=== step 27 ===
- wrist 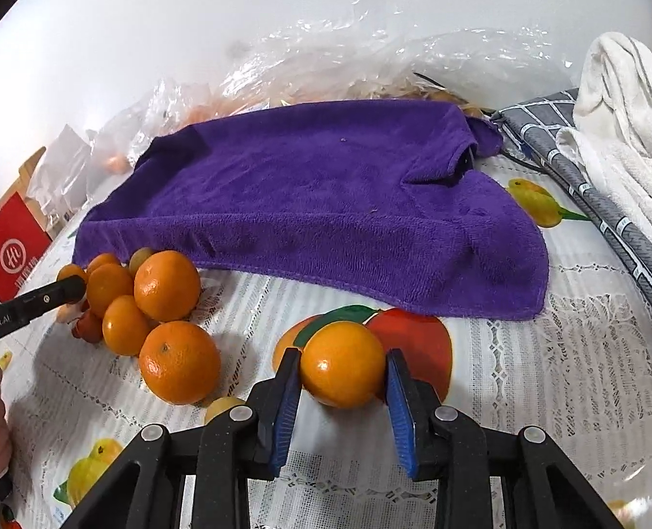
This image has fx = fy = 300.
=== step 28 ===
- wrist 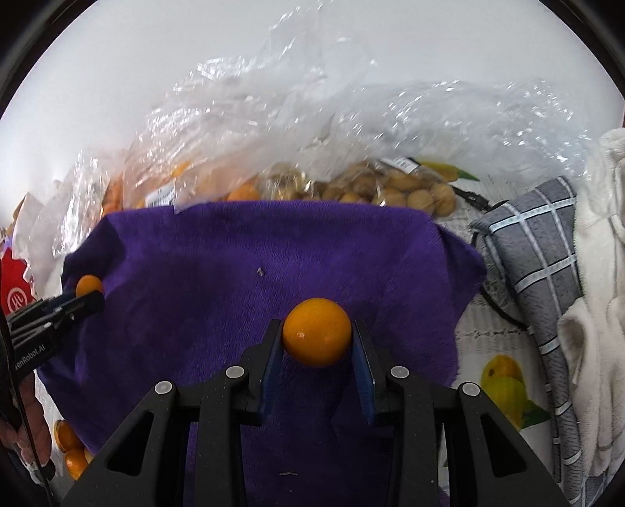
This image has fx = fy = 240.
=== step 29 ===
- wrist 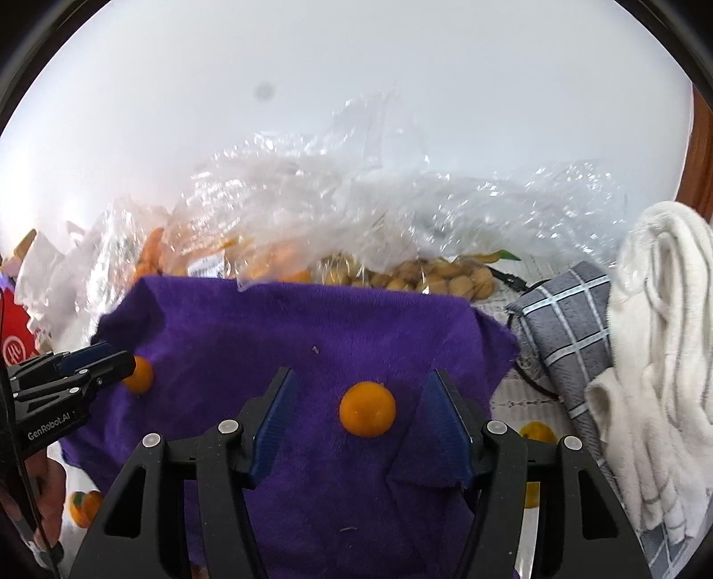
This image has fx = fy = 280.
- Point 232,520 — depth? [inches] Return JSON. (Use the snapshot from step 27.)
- {"result_in": 1.5}
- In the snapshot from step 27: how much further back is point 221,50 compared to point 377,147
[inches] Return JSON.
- {"result_in": 4.3}
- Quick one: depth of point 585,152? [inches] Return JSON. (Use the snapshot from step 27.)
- {"result_in": 5.7}
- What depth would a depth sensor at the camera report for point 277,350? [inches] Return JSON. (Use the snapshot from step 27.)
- {"result_in": 5.5}
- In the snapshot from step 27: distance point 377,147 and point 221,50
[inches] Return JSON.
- {"result_in": 13.3}
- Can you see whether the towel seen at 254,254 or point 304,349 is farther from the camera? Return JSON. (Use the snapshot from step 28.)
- {"result": "towel seen at 254,254"}
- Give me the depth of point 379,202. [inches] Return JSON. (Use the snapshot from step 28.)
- {"result_in": 6.6}
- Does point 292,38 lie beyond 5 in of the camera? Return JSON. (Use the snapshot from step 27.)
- {"result": true}
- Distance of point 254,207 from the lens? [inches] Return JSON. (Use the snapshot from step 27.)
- {"result_in": 8.7}
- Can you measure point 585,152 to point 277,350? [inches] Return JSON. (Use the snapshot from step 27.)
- {"result_in": 9.6}
